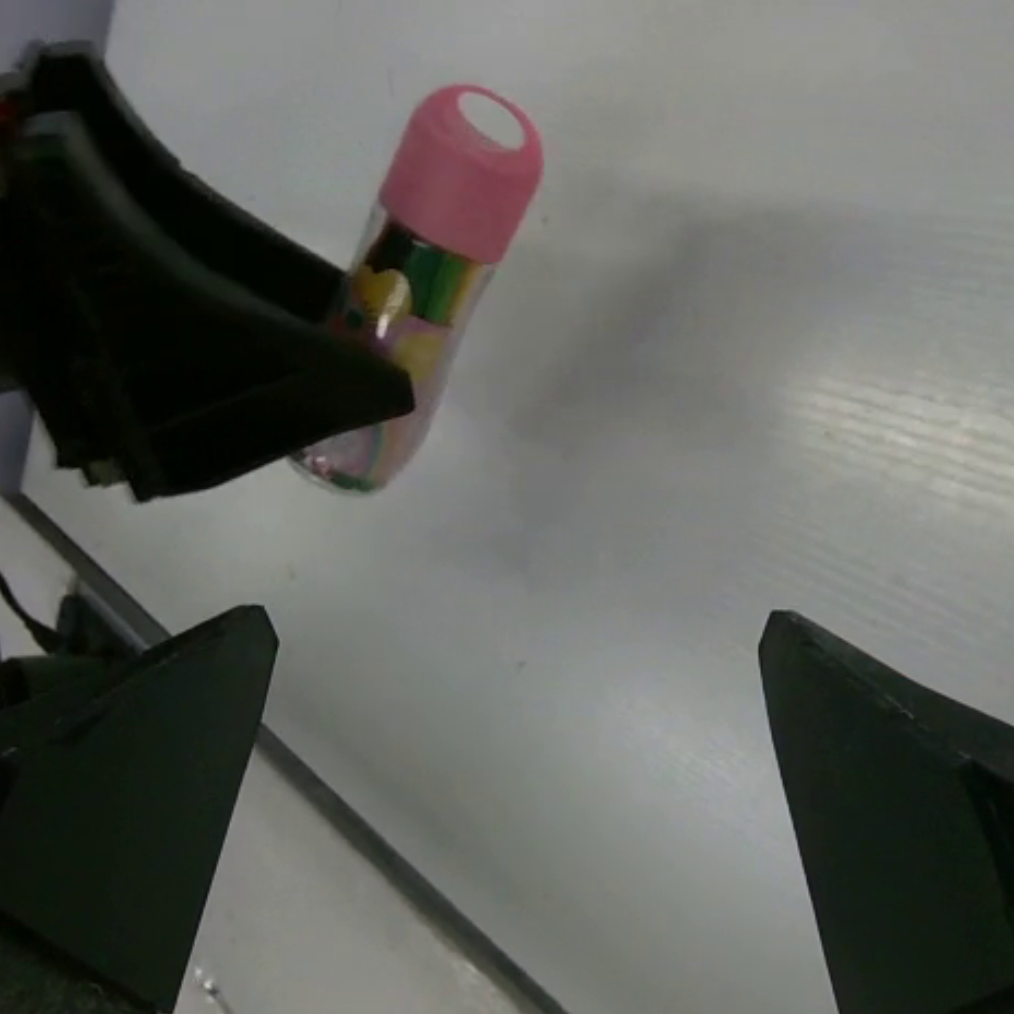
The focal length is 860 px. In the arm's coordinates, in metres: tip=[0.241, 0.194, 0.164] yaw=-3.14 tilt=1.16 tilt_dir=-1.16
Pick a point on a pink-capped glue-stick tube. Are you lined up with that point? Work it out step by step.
Pink-capped glue-stick tube: pixel (462, 184)
Where the gripper would land, going straight down: (853, 630)
Gap right in the picture ≈ -0.068 m
Gap up in the picture ≈ 0.125 m
Picture right, in the arm's axes = (cos(yaw), sin(yaw)) = (cos(-3.14), sin(-3.14)) = (-1.000, -0.002)
Picture up, in the arm's axes = (-sin(yaw), cos(yaw)) = (0.002, -1.000)
Move = gap right × picture right + gap up × picture up = -0.068 × (-1.000, -0.002) + 0.125 × (0.002, -1.000) = (0.068, -0.125) m
New position = tip + move = (0.241, 0.194) + (0.068, -0.125) = (0.309, 0.069) m
Distance to move = √(0.068² + (-0.125)²) = 0.142 m
Lined up (within 0.02 m)? 0.142 ≥ 0.02, so no
